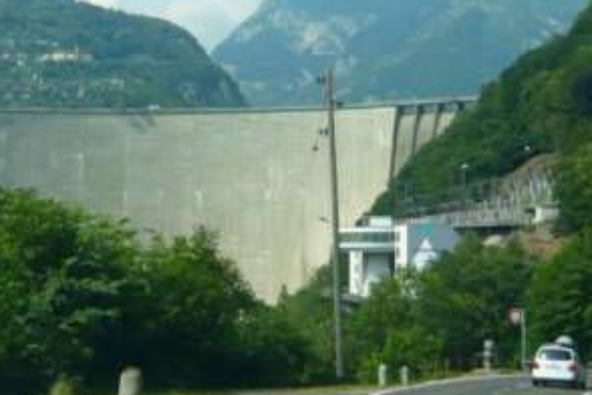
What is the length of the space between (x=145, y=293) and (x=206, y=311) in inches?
93.4

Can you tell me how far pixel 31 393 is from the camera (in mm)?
26753

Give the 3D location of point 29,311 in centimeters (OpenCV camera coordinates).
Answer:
(-509, 217, 2726)

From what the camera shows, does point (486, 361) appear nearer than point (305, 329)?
No

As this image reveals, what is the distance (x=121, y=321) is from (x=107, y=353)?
76cm

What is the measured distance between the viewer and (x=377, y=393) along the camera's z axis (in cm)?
3277

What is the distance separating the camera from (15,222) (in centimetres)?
2862

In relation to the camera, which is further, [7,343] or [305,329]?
[305,329]

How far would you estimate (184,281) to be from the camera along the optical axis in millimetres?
33250

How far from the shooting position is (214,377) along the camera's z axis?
34.5 m

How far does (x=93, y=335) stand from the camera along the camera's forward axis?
1157 inches

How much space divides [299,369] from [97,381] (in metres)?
11.3

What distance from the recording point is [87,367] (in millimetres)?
28927

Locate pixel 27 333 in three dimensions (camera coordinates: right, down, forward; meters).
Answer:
(-5.02, 2.54, 26.74)

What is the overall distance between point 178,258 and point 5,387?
8219 mm

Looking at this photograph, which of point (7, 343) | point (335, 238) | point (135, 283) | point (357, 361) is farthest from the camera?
point (357, 361)

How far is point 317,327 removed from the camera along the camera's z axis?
181 ft

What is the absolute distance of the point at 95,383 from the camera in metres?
29.3

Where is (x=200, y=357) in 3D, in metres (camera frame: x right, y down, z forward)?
(-2.24, 3.73, 33.66)

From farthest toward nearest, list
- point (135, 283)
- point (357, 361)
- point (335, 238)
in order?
point (357, 361)
point (335, 238)
point (135, 283)

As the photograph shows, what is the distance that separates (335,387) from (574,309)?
46038 millimetres

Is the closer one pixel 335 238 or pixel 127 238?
pixel 127 238

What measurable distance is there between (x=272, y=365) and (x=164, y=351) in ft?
17.3
